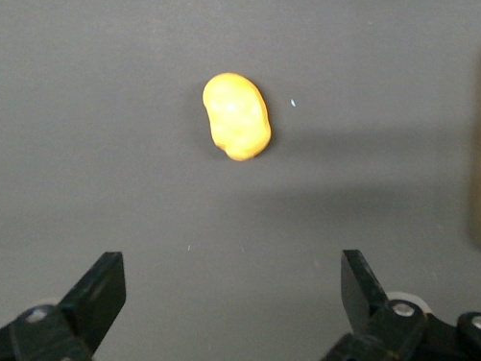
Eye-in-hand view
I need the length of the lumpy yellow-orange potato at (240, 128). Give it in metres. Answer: 0.092m or so.
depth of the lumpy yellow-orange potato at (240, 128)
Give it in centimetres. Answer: About 37.8cm.
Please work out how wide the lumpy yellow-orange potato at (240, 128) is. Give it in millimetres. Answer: It's about 60mm across.
